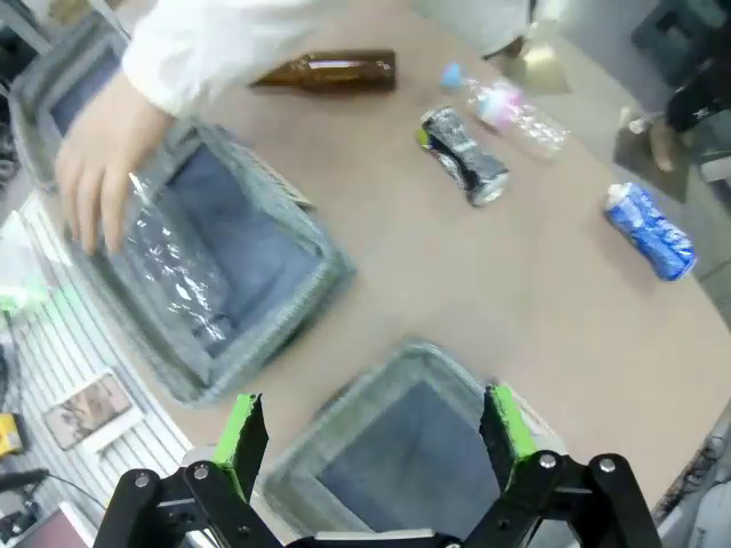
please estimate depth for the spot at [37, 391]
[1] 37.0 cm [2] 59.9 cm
2
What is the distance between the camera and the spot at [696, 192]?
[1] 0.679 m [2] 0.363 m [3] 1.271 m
3
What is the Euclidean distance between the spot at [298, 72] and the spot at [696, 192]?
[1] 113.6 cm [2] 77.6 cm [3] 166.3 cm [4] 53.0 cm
3
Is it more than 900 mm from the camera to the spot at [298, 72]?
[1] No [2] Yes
1
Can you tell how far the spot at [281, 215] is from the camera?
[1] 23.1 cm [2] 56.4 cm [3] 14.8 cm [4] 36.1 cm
4
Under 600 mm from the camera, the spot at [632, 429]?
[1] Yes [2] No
1
